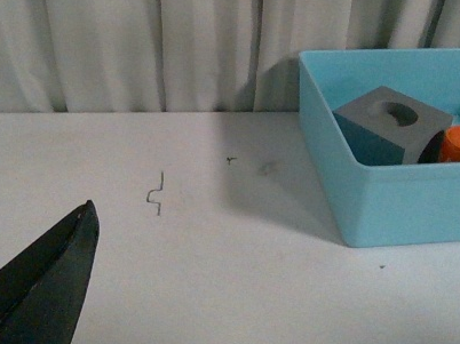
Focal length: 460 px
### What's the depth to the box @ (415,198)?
0.391 m

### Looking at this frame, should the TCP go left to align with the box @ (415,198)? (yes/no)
no

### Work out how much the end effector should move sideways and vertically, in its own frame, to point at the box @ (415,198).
right by 0.149 m, then down by 0.189 m

